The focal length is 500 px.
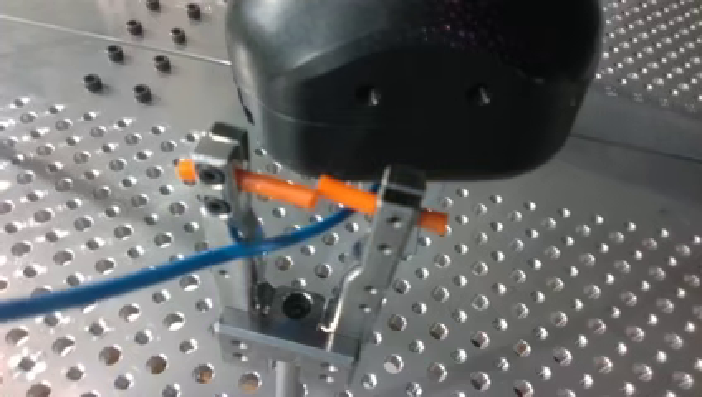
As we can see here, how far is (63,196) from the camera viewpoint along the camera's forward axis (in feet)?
0.84

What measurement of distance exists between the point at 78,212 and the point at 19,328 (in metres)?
0.06

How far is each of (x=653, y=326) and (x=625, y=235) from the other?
0.185 ft

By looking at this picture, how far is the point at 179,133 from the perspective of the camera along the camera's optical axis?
0.954 ft

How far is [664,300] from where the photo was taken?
269 mm

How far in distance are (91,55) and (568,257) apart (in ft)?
1.03

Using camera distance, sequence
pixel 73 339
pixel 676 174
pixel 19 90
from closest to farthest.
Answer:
pixel 73 339
pixel 19 90
pixel 676 174

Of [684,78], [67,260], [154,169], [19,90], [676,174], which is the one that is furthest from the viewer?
[684,78]

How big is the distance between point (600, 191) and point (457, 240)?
10.5 cm

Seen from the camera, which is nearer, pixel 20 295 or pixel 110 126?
pixel 20 295

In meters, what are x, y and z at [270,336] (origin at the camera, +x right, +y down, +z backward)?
(-0.017, 0.024, -0.098)

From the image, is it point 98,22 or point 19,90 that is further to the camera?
point 98,22

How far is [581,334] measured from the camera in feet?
0.82

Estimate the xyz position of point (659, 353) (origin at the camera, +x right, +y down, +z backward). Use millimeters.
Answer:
(150, 69, -250)

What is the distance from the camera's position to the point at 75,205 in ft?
0.84

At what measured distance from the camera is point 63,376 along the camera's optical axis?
20.5 centimetres

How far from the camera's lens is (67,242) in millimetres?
240

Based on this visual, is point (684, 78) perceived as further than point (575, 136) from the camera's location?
Yes

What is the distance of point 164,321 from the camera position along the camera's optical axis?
0.736 ft

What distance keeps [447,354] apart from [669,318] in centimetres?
12.5

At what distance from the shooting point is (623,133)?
0.34m

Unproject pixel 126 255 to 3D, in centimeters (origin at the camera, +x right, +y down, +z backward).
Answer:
(-11.0, 2.0, -24.1)

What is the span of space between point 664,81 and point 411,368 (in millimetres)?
317
